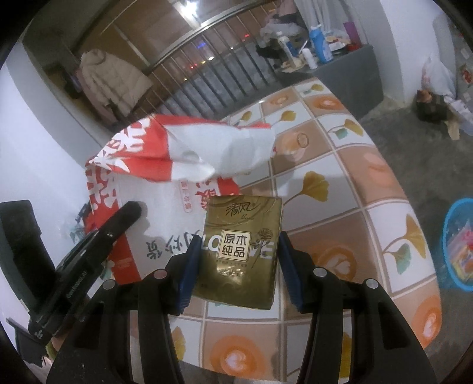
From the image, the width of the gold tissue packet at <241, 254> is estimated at 0.04 metres.
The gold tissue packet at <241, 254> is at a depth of 0.10 metres.
